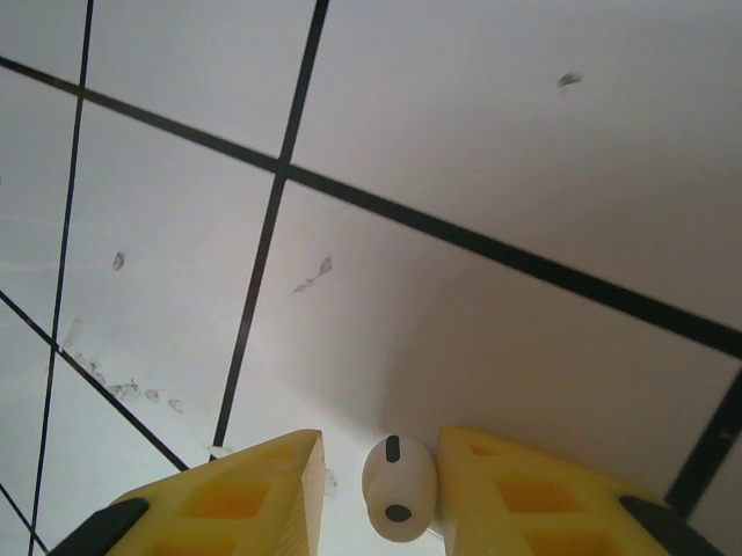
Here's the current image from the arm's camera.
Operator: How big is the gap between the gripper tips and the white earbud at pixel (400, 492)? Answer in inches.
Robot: ~0.4 inches.
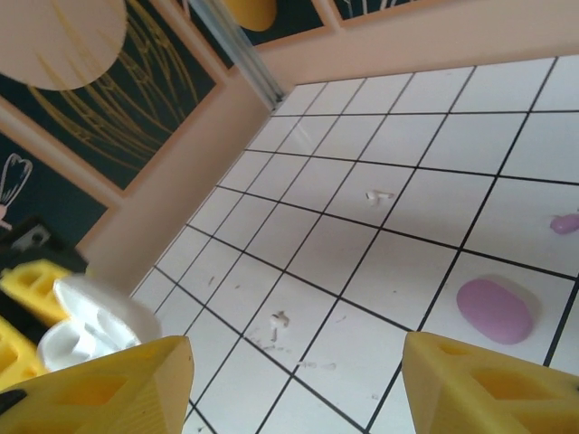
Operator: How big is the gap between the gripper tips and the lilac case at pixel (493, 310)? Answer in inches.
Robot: ~10.4 inches.
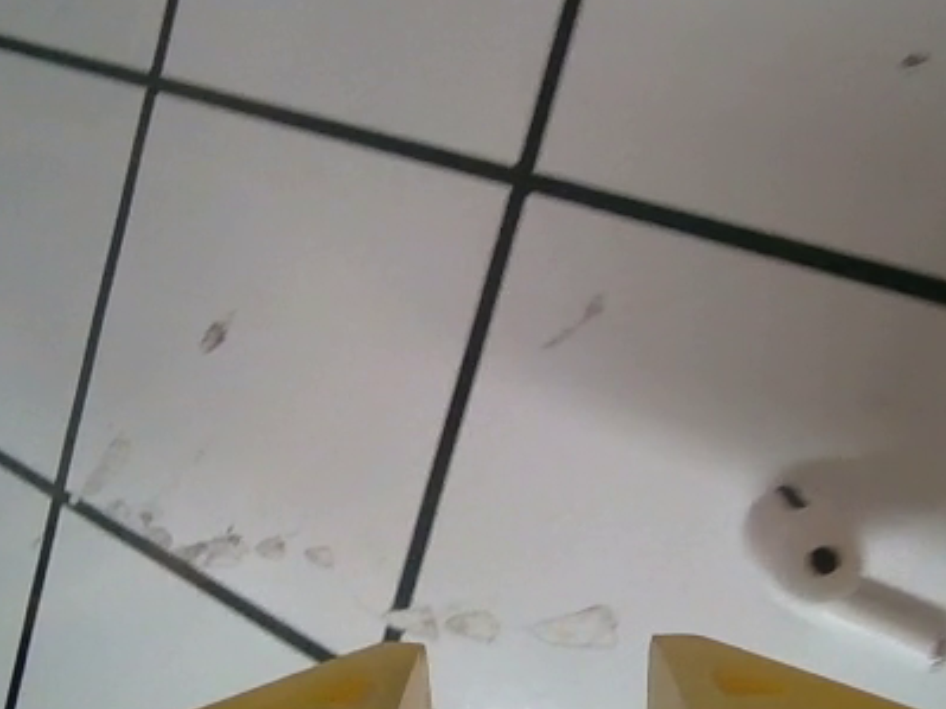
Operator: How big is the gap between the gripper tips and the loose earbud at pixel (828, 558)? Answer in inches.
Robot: ~2.6 inches.
